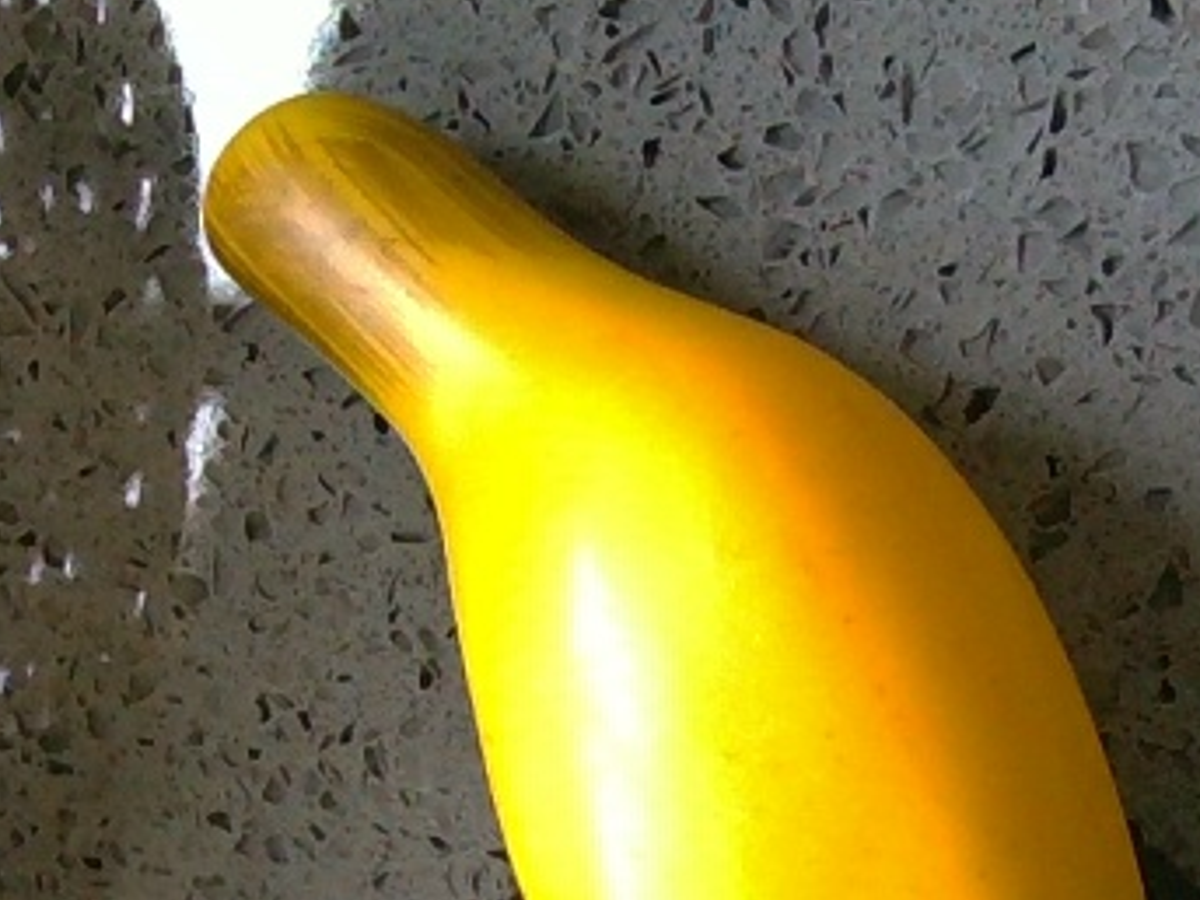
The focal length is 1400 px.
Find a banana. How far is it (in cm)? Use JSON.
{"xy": [806, 803], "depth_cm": 7.2}
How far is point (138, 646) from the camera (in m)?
0.122
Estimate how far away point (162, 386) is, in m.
0.117
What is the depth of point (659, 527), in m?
0.077
